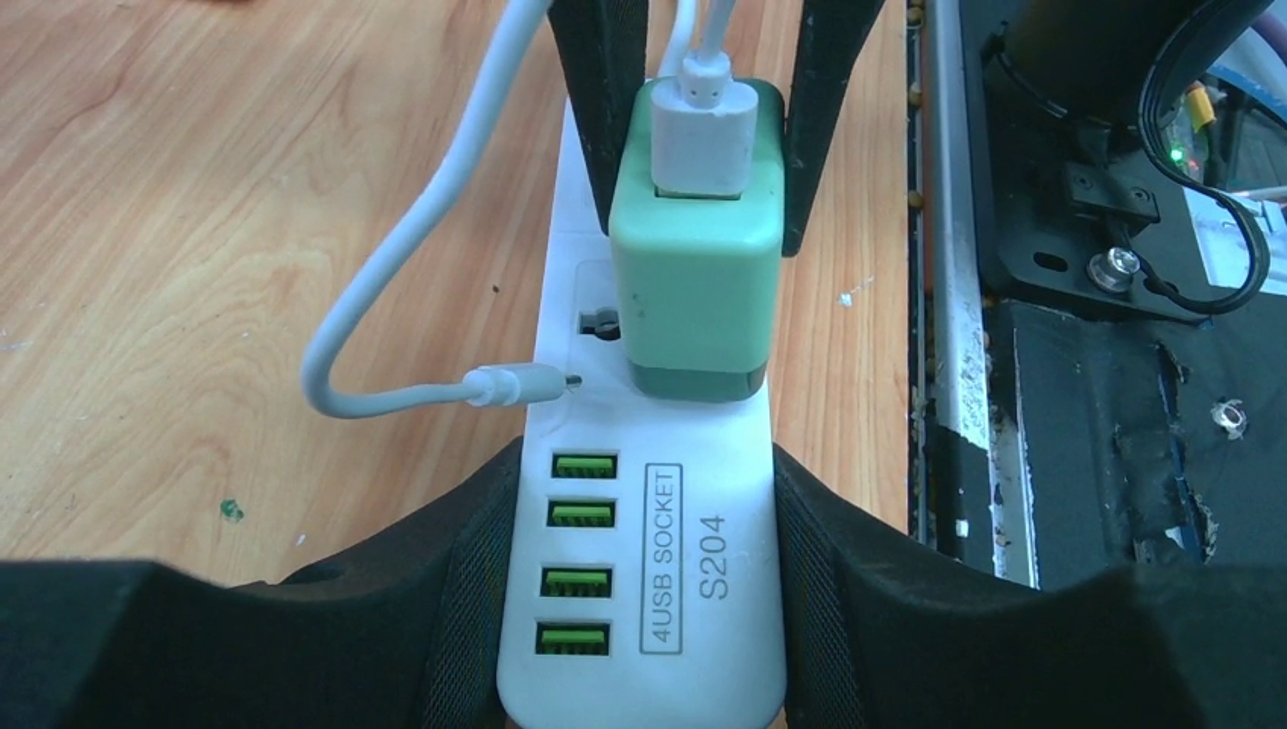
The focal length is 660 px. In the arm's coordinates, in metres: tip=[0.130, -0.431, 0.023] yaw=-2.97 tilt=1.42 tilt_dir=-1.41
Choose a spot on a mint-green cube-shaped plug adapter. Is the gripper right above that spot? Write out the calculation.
Mint-green cube-shaped plug adapter: at (694, 246)
Spot straight below the gripper: (651, 452)
Offset right in the image ≈ 0.000 m
Offset up in the image ≈ 0.001 m
Image right, in the arm's axes = (cos(yaw), sin(yaw)) = (cos(-2.97), sin(-2.97)) = (-0.985, -0.171)
Image up, in the arm's axes = (-sin(yaw), cos(yaw)) = (0.171, -0.985)
Move = offset right × image right + offset up × image up = 0.000 × (-0.985, -0.171) + 0.001 × (0.171, -0.985) = (0.000, -0.001) m
Goal = tip + move = (0.130, -0.431) + (0.000, -0.001) = (0.130, -0.432) m
Length of the move = √(0.000² + (-0.001)²) = 0.001 m
Lined up (within 0.02 m)? 0.001 < 0.02, so yes
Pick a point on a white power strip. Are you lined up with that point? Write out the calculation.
White power strip: at (650, 646)
Spot straight below the gripper: (651, 452)
Offset right in the image ≈ -0.001 m
Offset up in the image ≈ -0.045 m
Image right, in the arm's axes = (cos(yaw), sin(yaw)) = (cos(-2.97), sin(-2.97)) = (-0.985, -0.171)
Image up, in the arm's axes = (-sin(yaw), cos(yaw)) = (0.171, -0.985)
Move = offset right × image right + offset up × image up = -0.001 × (-0.985, -0.171) + (-0.045) × (0.171, -0.985) = (-0.007, 0.044) m
Goal = tip + move = (0.130, -0.431) + (-0.007, 0.044) = (0.123, -0.387) m
Length of the move = √((-0.007)² + 0.044²) = 0.045 m
Lined up (within 0.02 m)? 0.045 ≥ 0.02, so no
